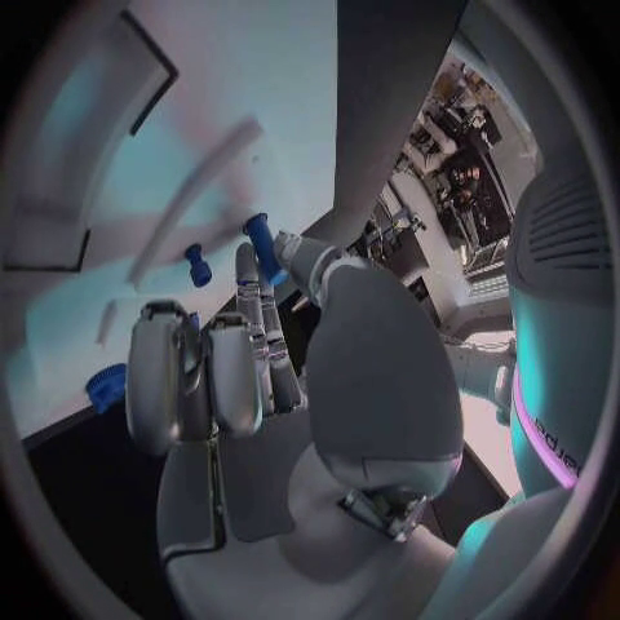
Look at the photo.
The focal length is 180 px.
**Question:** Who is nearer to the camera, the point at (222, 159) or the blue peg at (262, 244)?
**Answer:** the point at (222, 159)

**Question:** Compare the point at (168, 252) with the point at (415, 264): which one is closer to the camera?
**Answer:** the point at (168, 252)

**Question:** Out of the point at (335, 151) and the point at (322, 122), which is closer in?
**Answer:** the point at (322, 122)

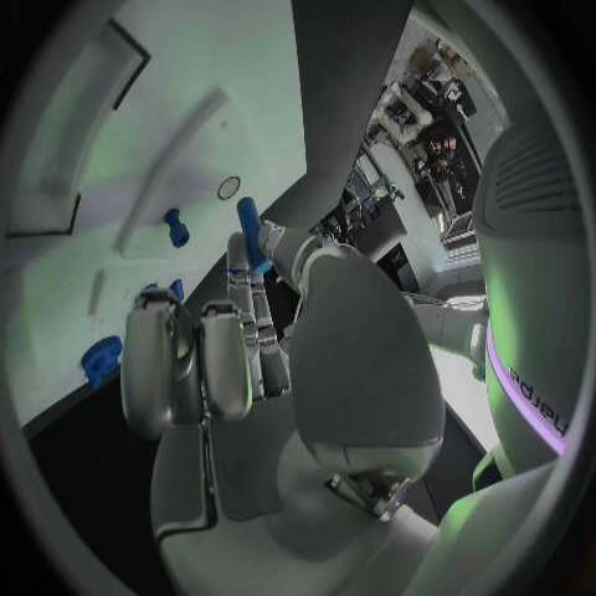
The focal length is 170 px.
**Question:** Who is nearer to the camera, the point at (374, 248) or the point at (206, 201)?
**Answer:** the point at (206, 201)

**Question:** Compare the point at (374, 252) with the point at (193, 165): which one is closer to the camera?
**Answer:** the point at (193, 165)

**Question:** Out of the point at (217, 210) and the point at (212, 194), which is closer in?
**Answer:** the point at (212, 194)

